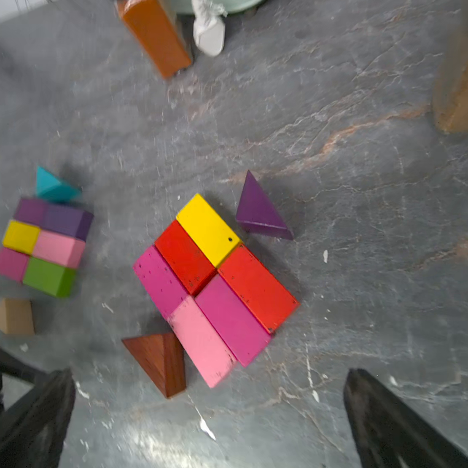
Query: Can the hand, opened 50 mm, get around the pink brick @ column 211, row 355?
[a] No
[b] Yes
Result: b
